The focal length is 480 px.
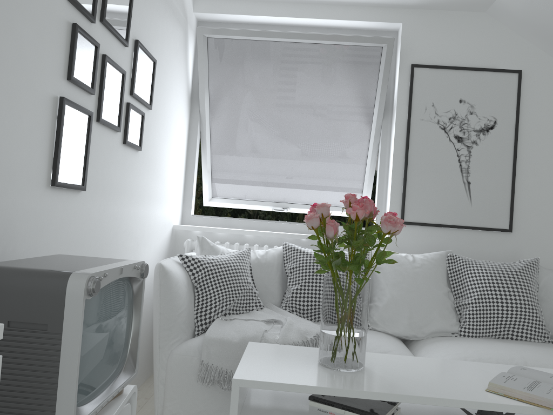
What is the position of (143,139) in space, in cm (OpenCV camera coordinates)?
(-69, -35, 249)

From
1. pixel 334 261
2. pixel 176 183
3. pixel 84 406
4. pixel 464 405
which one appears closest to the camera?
pixel 84 406

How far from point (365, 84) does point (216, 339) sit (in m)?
2.02

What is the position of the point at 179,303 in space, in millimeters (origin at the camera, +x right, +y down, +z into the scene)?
(-460, 455, 2259)

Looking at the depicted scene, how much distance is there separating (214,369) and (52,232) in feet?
3.03

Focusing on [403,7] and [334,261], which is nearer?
[334,261]

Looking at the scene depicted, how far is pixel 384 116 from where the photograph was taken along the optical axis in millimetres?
3344

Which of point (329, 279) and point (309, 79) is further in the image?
point (309, 79)

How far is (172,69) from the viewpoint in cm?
291

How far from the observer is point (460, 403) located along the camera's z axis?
141 centimetres

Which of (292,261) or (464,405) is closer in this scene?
(464,405)

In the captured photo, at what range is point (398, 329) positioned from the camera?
2.54 meters

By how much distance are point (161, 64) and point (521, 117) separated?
7.62ft

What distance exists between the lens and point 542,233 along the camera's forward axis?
3130mm

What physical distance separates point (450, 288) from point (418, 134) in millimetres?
1048

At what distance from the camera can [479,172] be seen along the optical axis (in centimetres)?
315

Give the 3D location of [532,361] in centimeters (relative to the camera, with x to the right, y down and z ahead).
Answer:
(117, 70, 219)

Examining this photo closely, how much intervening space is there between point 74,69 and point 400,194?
7.15ft

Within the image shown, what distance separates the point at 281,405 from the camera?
162 centimetres

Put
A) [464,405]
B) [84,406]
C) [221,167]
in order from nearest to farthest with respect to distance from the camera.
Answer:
[84,406] < [464,405] < [221,167]

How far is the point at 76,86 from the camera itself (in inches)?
68.5

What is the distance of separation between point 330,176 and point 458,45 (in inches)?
48.8

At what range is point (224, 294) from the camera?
8.05 feet
